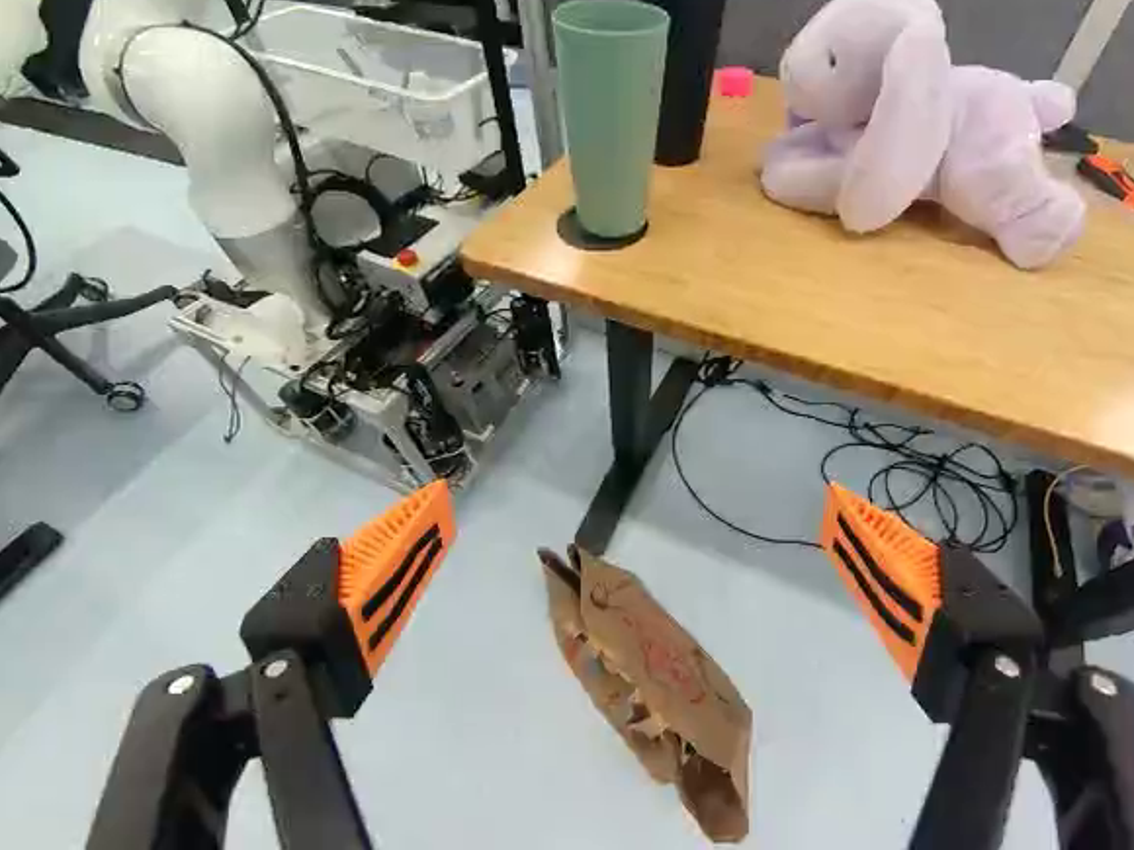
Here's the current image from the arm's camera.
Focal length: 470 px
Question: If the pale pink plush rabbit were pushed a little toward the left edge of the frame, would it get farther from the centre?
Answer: no

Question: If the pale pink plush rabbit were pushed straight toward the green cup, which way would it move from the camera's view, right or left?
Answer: left

